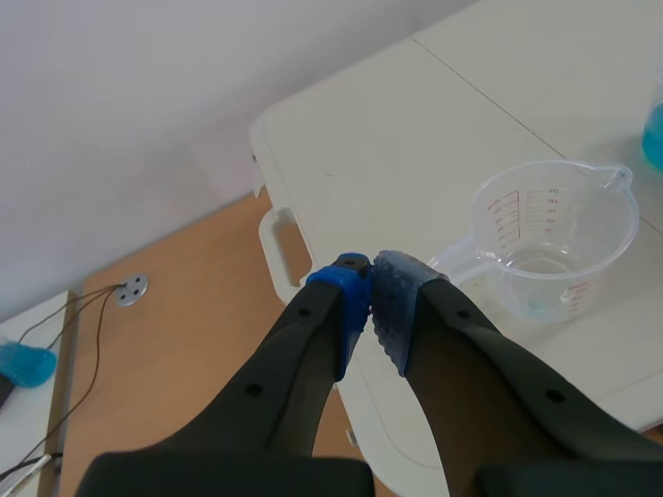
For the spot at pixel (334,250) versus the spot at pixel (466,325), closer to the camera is the spot at pixel (466,325).
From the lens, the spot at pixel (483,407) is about 73mm away.
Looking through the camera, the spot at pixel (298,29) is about 659mm away.
